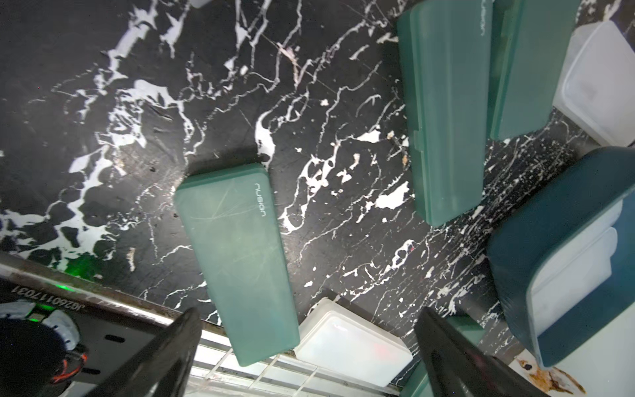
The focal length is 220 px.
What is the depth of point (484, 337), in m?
0.45
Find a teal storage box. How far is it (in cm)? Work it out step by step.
Position in the image: (223, 201)
Endpoints: (203, 274), (284, 255)
Size in pixels = sqrt((284 - 203)^2 + (274 - 255)^2) = 83 px
Actual size: about 6.6 cm
Depth = focal length * actual size / size in pixels = 220 * 6.6 / 83 = 17.5 cm
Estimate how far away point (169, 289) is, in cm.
20.4
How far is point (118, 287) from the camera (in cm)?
19.0
